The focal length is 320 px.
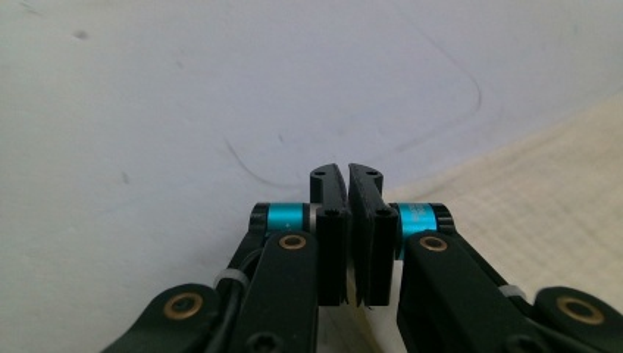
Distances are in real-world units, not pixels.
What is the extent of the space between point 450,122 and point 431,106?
0.044ft

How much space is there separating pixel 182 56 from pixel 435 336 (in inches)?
6.79

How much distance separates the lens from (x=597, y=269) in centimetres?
12.7

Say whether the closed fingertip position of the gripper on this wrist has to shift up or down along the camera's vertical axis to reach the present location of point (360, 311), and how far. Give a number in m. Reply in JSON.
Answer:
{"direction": "down", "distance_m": 0.032}

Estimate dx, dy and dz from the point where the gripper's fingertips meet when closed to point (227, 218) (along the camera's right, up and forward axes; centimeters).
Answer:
(-4.2, -0.9, 0.9)

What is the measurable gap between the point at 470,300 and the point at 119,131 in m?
0.147

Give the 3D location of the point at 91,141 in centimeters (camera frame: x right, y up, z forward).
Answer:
(-9.4, 1.5, 13.5)

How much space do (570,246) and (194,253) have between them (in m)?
0.151

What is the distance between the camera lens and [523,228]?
13.4cm

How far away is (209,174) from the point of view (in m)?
0.132

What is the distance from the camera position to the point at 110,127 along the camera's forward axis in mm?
140

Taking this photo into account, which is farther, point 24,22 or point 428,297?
point 24,22

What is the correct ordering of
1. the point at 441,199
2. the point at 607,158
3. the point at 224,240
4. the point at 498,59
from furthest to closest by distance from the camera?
the point at 498,59 → the point at 607,158 → the point at 441,199 → the point at 224,240

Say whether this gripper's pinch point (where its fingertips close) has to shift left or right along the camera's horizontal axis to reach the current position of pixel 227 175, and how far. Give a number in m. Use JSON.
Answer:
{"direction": "left", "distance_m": 0.045}

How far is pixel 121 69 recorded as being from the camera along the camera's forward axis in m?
0.161

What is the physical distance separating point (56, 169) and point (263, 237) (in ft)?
0.336

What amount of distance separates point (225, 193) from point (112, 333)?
0.191ft

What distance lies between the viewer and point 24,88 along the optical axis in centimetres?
14.7

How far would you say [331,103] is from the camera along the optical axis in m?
0.163

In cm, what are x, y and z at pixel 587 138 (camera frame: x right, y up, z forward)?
(14.7, 2.0, 17.0)

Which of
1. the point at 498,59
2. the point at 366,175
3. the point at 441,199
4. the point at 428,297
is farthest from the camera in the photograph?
the point at 498,59

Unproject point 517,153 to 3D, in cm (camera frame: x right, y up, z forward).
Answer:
(10.3, 1.1, 15.8)

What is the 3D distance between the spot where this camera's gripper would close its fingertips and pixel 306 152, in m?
0.038

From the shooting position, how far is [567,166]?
0.157m

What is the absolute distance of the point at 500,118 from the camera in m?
0.171

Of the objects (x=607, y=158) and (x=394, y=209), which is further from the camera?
(x=607, y=158)

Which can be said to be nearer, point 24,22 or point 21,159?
point 21,159
